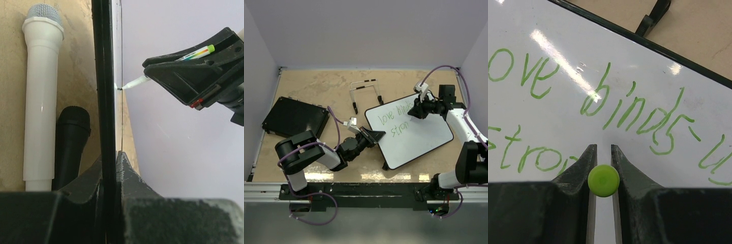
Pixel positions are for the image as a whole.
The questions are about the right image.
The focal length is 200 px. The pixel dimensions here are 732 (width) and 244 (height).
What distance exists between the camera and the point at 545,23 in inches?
6.51

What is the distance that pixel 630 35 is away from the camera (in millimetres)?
161

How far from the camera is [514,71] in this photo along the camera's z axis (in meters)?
0.176

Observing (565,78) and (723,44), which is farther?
(723,44)

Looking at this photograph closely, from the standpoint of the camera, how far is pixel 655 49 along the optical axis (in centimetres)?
16.2

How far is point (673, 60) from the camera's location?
0.163m

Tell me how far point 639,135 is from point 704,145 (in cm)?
5.8

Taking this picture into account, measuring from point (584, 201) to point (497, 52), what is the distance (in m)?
0.165

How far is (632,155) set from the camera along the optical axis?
18.3 centimetres

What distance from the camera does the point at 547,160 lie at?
0.625 feet

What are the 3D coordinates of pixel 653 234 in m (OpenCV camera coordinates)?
(0.008, 0.020, 0.035)

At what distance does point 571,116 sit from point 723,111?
0.131 metres

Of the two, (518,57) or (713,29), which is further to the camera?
(713,29)

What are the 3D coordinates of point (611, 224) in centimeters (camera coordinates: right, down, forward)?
(0.1, 10.3, 19.8)

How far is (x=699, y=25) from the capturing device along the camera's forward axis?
0.294 metres

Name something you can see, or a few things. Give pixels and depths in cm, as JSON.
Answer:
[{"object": "green marker", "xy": [603, 180], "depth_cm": 8.5}]

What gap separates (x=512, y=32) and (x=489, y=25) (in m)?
0.021

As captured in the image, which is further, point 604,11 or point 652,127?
point 604,11
